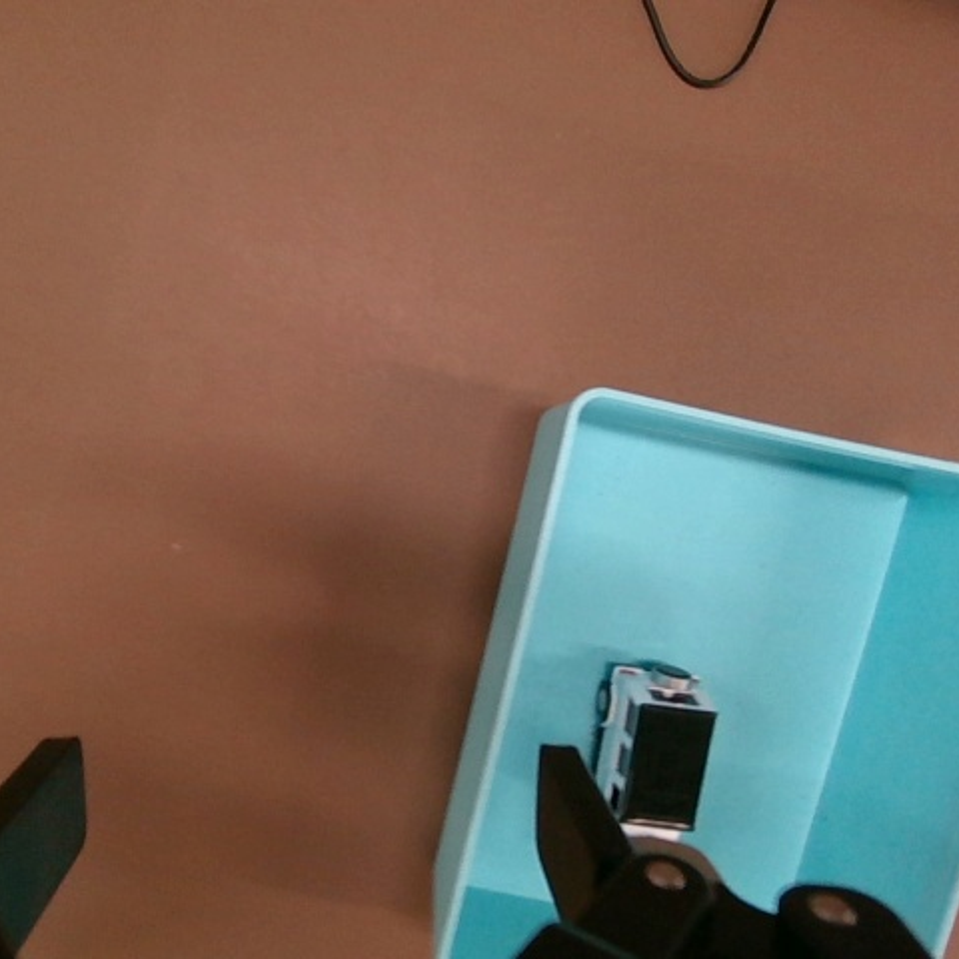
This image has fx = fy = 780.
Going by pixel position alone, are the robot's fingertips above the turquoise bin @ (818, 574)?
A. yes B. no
B. no
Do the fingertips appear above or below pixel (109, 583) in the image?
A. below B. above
A. below
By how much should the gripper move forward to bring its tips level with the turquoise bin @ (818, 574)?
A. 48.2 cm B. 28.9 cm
B. 28.9 cm
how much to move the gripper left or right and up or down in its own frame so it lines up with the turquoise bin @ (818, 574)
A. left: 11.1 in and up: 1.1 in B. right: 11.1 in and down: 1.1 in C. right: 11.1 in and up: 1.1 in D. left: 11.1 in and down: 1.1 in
B. right: 11.1 in and down: 1.1 in
